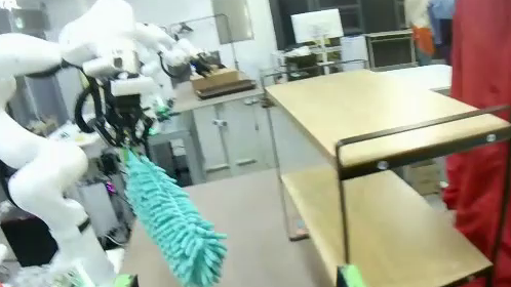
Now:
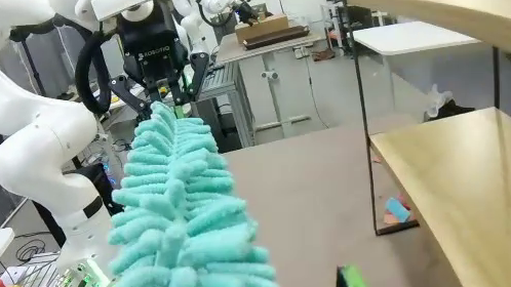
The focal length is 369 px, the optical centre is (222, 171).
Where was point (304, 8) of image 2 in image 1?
[255, 56]
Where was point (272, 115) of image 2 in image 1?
[221, 158]
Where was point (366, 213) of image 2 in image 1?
[283, 227]
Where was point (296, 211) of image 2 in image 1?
[236, 229]
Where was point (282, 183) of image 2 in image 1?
[227, 210]
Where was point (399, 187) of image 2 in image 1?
[294, 205]
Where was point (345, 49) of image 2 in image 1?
hidden
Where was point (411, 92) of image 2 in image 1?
hidden
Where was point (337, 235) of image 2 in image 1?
[263, 243]
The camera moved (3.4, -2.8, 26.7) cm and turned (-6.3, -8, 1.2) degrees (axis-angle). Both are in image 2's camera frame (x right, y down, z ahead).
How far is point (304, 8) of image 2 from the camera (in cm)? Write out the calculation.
Same point in image 1: (255, 56)
Lens distortion: too large to triangulate
Estimated depth ≈ 513.0 cm
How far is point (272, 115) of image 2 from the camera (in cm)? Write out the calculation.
Same point in image 1: (221, 158)
Lens distortion: small
Without the rotation = (221, 158) rotated by (6.3, 8, -1.2) degrees = (272, 116)
Shift in y = 116 - 115 = 1 px, too small to triangulate
Estimated depth ≈ 352.3 cm
